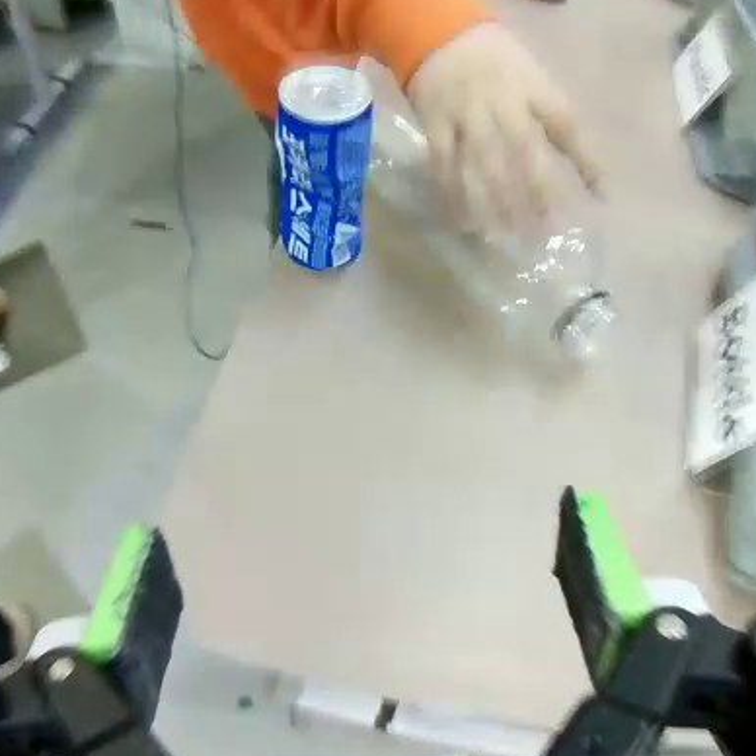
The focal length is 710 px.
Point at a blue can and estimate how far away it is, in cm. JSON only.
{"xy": [324, 168], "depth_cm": 38.5}
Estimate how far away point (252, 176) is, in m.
1.822
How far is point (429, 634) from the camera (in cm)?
32.8
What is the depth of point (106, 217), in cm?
174.1
